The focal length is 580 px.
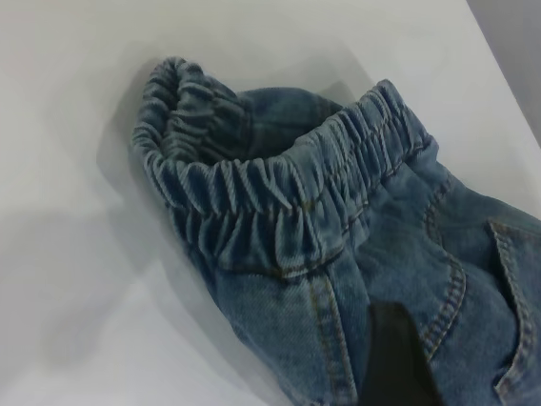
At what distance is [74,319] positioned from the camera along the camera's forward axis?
0.762 ft

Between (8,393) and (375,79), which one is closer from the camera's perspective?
(8,393)

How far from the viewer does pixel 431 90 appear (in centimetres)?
40.0

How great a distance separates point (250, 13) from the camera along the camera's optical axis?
0.946ft

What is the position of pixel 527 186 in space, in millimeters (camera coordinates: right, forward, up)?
(223, 506, 14)

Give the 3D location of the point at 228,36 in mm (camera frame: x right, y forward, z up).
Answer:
(-20, 279, 79)

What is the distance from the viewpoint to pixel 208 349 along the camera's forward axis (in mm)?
276

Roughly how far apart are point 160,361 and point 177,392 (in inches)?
0.71

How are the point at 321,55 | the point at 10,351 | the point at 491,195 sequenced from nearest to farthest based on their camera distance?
the point at 10,351
the point at 321,55
the point at 491,195

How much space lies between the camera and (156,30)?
0.254 m

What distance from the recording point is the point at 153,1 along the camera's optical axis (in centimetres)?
25.3

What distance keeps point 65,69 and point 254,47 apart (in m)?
0.098

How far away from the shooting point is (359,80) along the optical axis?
0.347 meters

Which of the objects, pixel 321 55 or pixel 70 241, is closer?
pixel 70 241

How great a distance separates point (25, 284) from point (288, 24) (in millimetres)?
181

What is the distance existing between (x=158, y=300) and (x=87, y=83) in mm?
96

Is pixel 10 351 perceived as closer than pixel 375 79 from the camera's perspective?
Yes

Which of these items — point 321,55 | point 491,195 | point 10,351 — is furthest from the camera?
point 491,195

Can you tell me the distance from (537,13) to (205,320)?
0.415m

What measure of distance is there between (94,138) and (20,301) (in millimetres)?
68

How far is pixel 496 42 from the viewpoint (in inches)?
21.85

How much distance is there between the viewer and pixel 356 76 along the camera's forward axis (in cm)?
34.5

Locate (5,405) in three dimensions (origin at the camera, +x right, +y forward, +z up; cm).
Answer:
(-9.6, 21.5, -7.4)
